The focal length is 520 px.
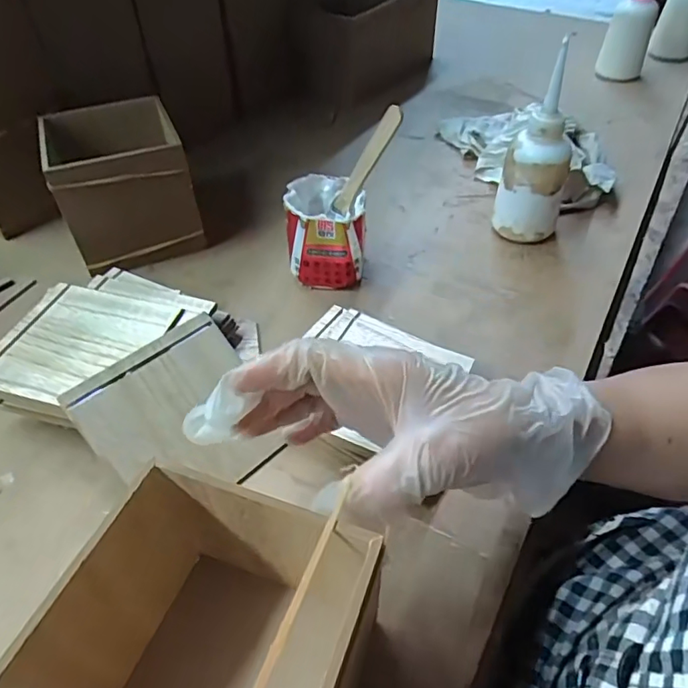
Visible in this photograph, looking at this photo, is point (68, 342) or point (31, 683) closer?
point (31, 683)

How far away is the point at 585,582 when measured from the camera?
34.0cm

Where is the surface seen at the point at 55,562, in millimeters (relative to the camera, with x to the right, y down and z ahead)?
(-174, 132, 316)

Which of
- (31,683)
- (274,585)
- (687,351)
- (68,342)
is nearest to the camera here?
(31,683)

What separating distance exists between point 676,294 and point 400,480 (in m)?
1.276

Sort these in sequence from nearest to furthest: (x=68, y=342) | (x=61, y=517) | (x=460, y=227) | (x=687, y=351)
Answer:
(x=61, y=517) < (x=68, y=342) < (x=460, y=227) < (x=687, y=351)

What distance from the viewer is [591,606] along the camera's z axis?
0.323m

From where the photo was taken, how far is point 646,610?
0.262 meters

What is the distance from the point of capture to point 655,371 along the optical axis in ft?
1.047

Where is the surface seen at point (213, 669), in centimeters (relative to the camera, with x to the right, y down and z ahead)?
(-7.1, 17.7, 28.4)

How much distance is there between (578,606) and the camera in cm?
33.1

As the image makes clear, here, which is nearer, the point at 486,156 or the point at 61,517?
the point at 61,517

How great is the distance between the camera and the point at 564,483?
0.270 metres

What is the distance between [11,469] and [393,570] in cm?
26.1

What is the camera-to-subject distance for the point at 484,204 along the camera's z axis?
567mm

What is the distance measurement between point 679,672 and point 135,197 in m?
0.465

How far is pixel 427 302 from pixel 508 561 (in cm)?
23.0

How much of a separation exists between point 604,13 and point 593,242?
115.8 cm

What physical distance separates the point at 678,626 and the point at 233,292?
0.389 metres

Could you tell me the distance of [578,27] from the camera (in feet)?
3.141

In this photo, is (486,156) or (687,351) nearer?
(486,156)

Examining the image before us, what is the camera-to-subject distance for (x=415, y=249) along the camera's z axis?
0.513 metres

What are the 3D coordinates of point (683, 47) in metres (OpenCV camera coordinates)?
(0.537, -0.470, 0.828)
